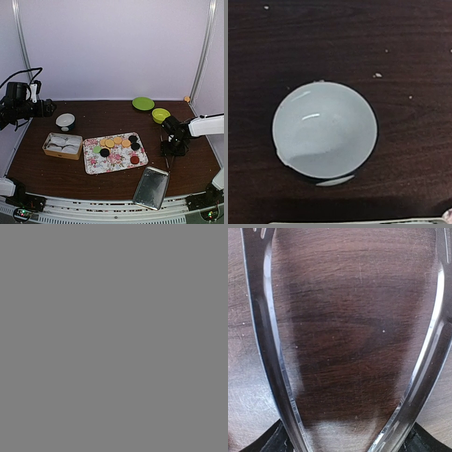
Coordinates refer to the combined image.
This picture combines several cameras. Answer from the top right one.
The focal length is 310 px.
Q: What's the minimum gripper opening that fits around the white bowl seen at <325, 131>? (Unit: cm) Just the number.
A: 11.1
Q: What is the depth value of the white bowl seen at <325, 131>? (Unit: cm) Just the number.
A: 36.7
